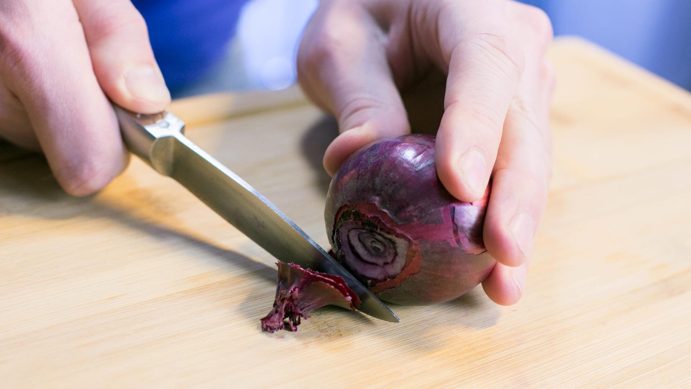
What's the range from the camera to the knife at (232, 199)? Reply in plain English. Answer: The z-distance from the camera to the knife at (232, 199) is 32.0 cm.
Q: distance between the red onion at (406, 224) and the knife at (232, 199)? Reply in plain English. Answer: From the red onion at (406, 224) to the knife at (232, 199) it is 7.6 cm.
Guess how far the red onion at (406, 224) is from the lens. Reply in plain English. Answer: The depth of the red onion at (406, 224) is 27.8 cm.
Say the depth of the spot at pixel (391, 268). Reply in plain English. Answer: From the lens, the spot at pixel (391, 268) is about 28.8 cm away.
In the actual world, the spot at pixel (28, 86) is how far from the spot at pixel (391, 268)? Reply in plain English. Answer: A string stretched from the spot at pixel (28, 86) to the spot at pixel (391, 268) would measure 16.1 cm.
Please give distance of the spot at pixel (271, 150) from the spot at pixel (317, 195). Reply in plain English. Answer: The distance of the spot at pixel (271, 150) from the spot at pixel (317, 195) is about 4.9 cm.
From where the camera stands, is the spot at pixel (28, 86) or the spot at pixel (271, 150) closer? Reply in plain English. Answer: Of the spot at pixel (28, 86) and the spot at pixel (271, 150), the lower depth value goes to the spot at pixel (28, 86).
